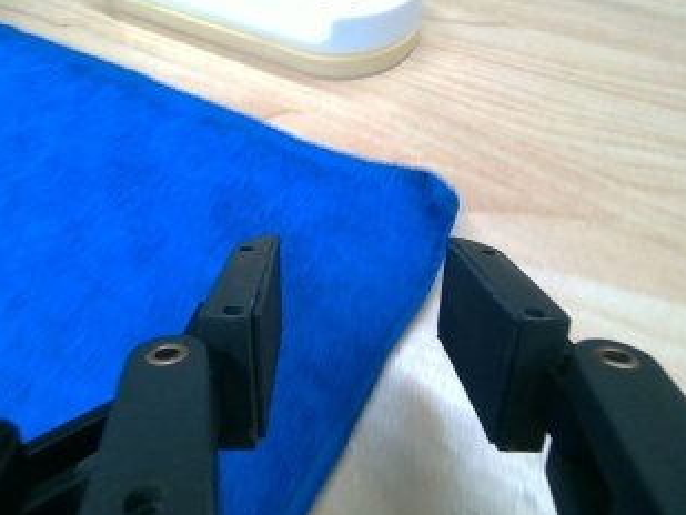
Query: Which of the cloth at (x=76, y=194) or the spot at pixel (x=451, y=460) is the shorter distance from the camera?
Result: The spot at pixel (x=451, y=460)
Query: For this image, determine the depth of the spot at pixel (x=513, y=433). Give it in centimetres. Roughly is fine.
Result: 8 cm
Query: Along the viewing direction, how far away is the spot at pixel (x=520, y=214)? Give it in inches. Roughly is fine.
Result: 6 in
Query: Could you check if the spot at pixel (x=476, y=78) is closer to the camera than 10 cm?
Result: No
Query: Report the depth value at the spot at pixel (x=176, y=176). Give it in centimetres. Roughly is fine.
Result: 17 cm
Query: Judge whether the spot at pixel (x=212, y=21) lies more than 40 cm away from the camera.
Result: No
